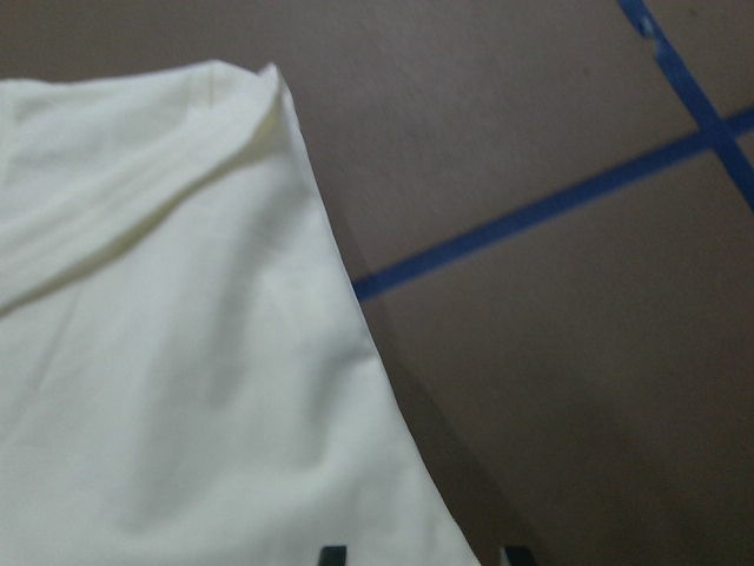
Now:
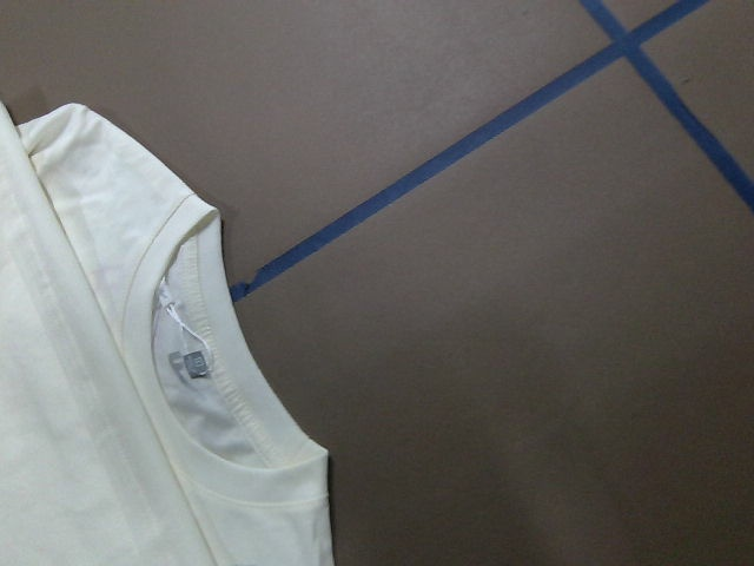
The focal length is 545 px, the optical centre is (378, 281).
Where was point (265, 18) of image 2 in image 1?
out of view
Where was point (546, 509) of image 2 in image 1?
out of view
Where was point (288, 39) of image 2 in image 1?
[213, 22]
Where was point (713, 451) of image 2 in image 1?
out of view
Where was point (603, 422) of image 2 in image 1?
out of view
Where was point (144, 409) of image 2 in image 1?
out of view
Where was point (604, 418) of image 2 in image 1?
out of view
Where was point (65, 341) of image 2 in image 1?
out of view
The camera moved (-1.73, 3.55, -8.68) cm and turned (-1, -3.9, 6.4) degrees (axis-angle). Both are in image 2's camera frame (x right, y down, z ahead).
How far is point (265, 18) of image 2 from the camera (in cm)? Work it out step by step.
Match in image 1: out of view, so can't triangulate
Depth by eye ≈ 36.5 cm
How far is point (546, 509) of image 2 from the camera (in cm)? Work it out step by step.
Match in image 1: out of view, so can't triangulate
Depth by eye ≈ 27.6 cm
